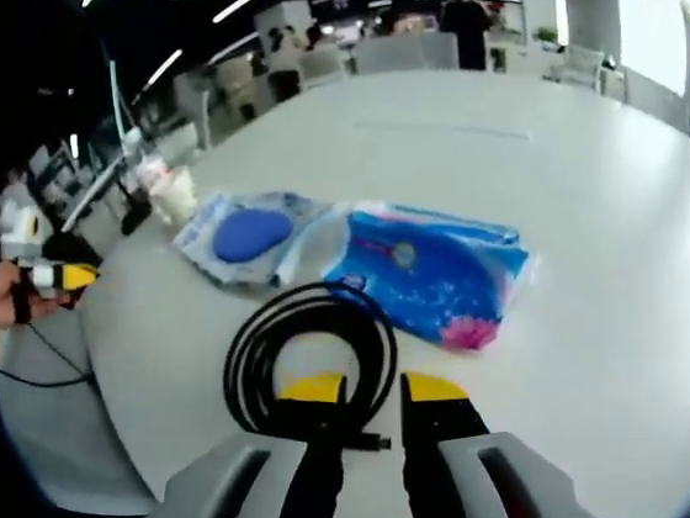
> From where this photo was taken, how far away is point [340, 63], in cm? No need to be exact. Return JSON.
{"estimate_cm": 209}
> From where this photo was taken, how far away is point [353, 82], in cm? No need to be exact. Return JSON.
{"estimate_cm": 77}
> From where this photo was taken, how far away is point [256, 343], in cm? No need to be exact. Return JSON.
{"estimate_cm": 17}
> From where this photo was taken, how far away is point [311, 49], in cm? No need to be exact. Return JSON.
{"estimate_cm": 216}
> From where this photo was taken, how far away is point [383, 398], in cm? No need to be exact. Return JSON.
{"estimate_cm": 13}
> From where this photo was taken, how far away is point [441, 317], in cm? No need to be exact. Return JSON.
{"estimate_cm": 15}
